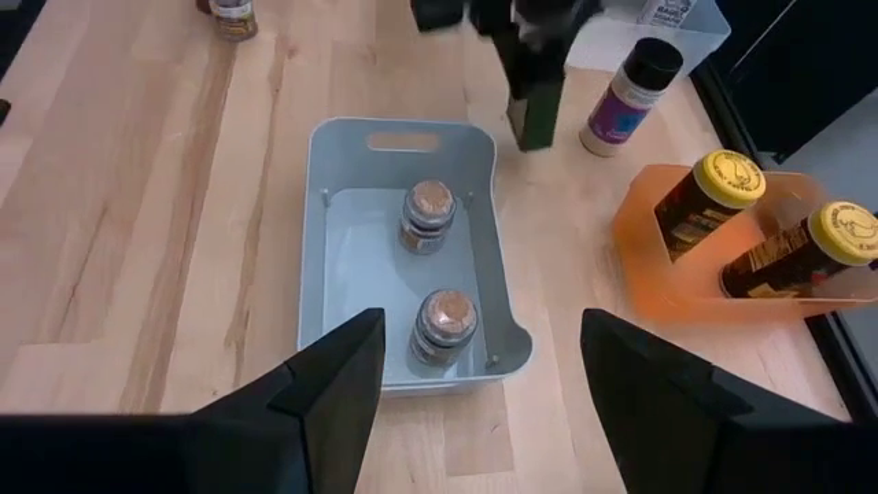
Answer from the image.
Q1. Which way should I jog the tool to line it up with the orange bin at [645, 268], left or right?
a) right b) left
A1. a)

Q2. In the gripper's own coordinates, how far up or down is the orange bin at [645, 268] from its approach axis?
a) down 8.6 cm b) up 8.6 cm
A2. a)

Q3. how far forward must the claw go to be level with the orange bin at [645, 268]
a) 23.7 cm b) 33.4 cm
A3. a)

